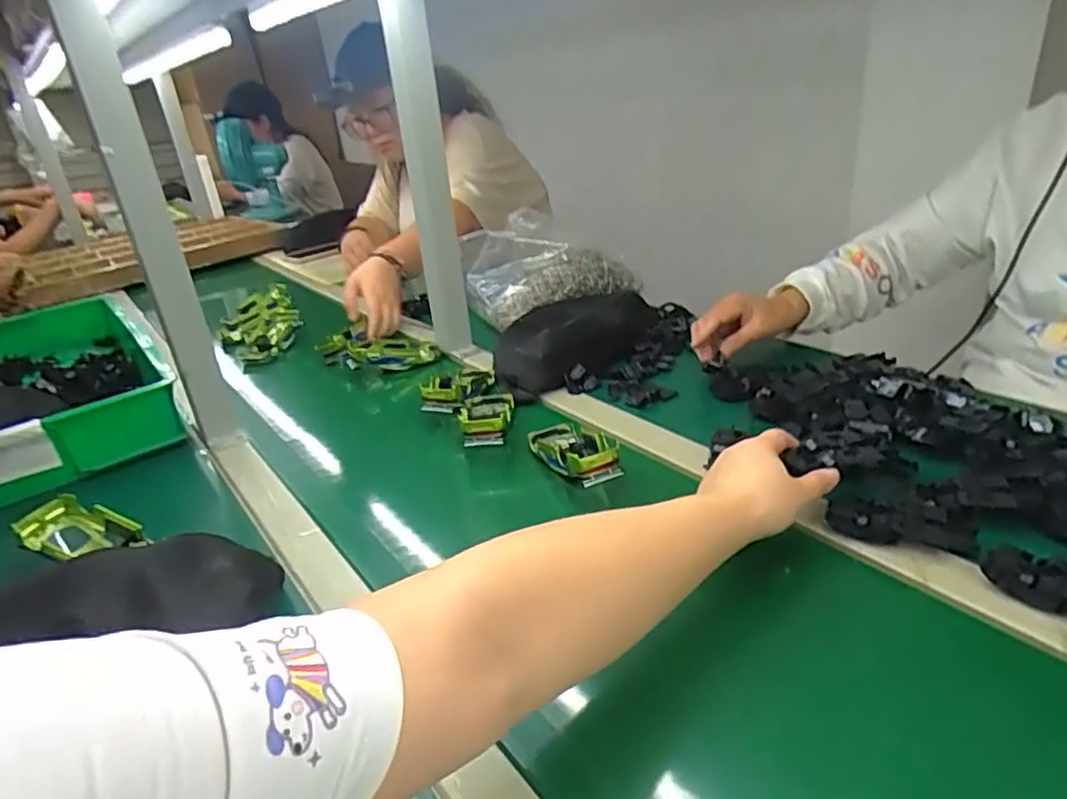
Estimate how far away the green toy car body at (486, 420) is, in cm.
73.7
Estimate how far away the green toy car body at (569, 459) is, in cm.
65.5
